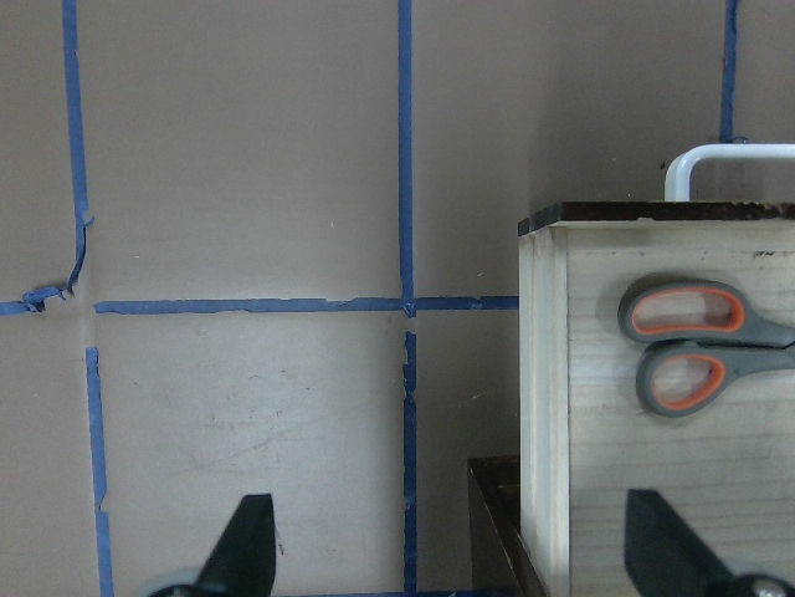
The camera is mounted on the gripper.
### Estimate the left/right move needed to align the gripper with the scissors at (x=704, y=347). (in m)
Right by 0.159m.

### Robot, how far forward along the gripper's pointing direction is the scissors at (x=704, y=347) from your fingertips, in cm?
Approx. 17.1cm.

